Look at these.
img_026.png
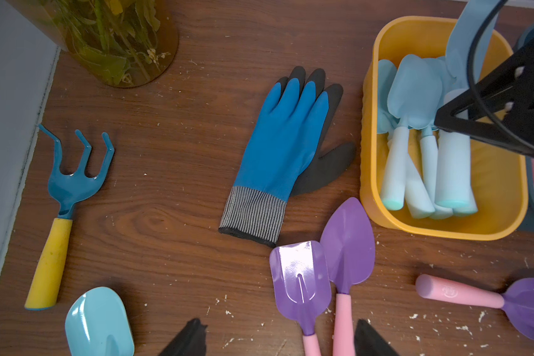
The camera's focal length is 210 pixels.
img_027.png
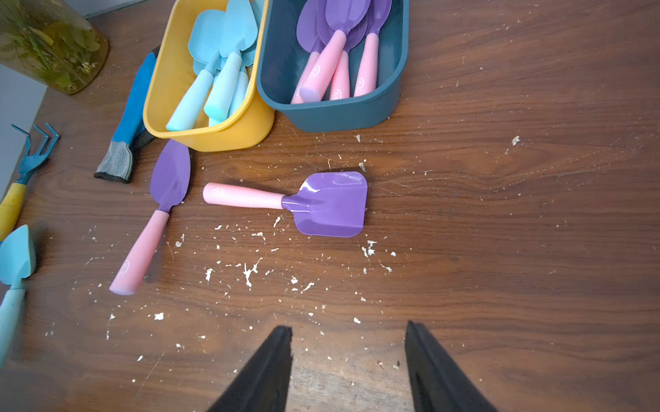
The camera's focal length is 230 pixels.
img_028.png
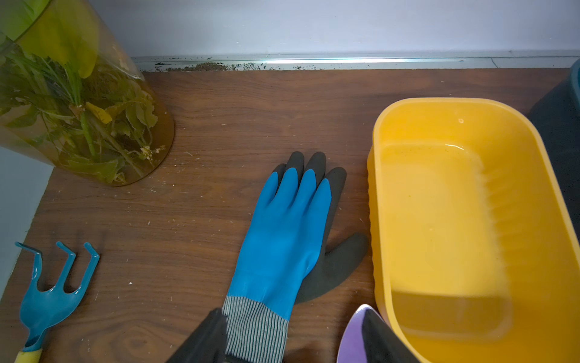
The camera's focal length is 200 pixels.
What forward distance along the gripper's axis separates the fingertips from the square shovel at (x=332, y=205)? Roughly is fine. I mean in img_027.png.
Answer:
174 millimeters
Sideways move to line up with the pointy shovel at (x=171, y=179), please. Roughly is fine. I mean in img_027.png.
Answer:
Left 260 millimeters
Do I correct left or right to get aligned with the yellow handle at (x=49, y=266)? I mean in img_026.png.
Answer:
Left
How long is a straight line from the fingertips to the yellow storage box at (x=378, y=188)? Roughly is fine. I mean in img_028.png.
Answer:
145 millimeters
